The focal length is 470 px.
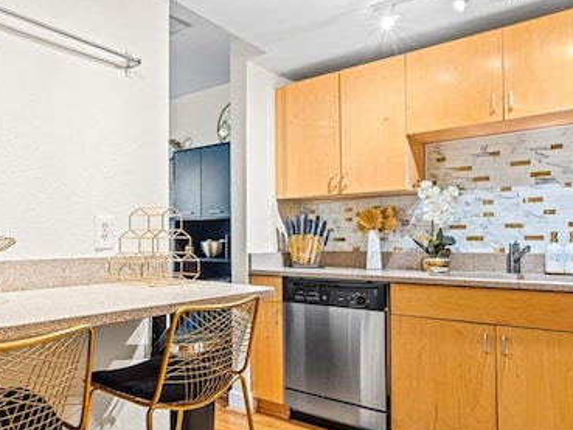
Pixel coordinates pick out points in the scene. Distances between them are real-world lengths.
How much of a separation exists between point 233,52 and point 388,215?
58.9 inches

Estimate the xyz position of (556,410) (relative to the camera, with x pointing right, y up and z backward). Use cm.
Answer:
(113, -85, -220)

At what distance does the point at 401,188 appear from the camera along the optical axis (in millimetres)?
2988

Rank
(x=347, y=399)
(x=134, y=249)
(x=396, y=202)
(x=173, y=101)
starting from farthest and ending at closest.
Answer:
1. (x=173, y=101)
2. (x=396, y=202)
3. (x=347, y=399)
4. (x=134, y=249)

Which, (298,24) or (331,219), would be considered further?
(331,219)

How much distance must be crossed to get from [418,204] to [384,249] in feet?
1.19

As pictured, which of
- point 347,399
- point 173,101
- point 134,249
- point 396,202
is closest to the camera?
point 134,249

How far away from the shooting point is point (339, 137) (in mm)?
3165

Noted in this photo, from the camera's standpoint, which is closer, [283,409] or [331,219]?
[283,409]

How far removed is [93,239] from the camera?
1785mm

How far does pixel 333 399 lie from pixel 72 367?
78.6 inches

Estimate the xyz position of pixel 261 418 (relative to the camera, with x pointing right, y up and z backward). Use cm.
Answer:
(-17, -130, -293)

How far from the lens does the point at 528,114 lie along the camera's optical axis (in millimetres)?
2620

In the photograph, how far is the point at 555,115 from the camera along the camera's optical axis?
264 cm

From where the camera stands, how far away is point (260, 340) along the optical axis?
3034 millimetres

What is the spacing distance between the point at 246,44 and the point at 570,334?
2.36 metres

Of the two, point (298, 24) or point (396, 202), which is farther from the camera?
point (396, 202)

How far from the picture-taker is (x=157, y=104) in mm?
2121

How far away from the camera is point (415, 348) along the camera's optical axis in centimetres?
253

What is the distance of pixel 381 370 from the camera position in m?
2.62

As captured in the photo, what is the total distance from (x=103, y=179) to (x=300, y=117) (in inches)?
69.4

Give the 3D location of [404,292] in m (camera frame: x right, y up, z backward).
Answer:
(0.59, -0.41, -2.58)

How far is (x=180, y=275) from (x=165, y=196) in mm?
403
